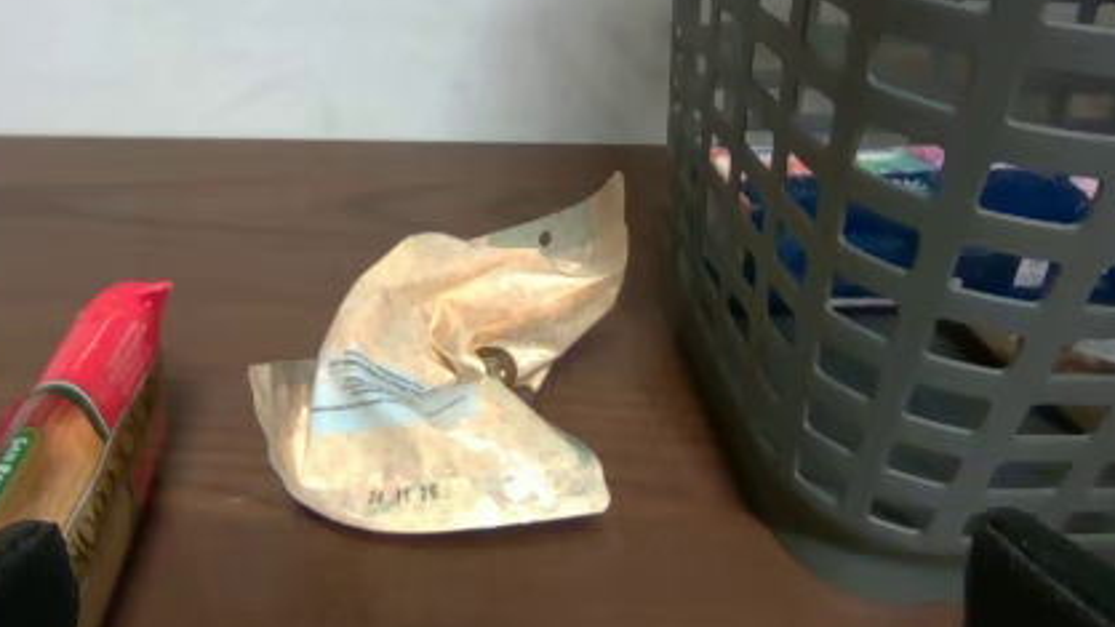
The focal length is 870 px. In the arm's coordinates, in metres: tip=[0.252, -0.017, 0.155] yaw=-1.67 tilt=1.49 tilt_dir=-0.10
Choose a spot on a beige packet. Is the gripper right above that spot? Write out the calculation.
Beige packet: pixel (412, 444)
Going straight down, the gripper lands: below the picture
Error right in the picture ≈ -0.017 m
Error up in the picture ≈ 0.162 m
Picture right, in the arm's axes = (cos(yaw), sin(yaw)) = (cos(-1.67), sin(-1.67)) = (-0.099, -0.995)
Picture up, in the arm's axes = (-sin(yaw), cos(yaw)) = (0.995, -0.099)
Move = error right * picture right + error up * picture up = -0.017 * (-0.099, -0.995) + 0.162 * (0.995, -0.099) = (0.163, 0.001) m
New position = tip + move = (0.252, -0.017) + (0.163, 0.001) = (0.415, -0.016) m
Length of the move = sqrt(0.163^2 + 0.001^2) = 0.163 m
Lined up (within 0.02 m)? 0.163 >= 0.02, so no
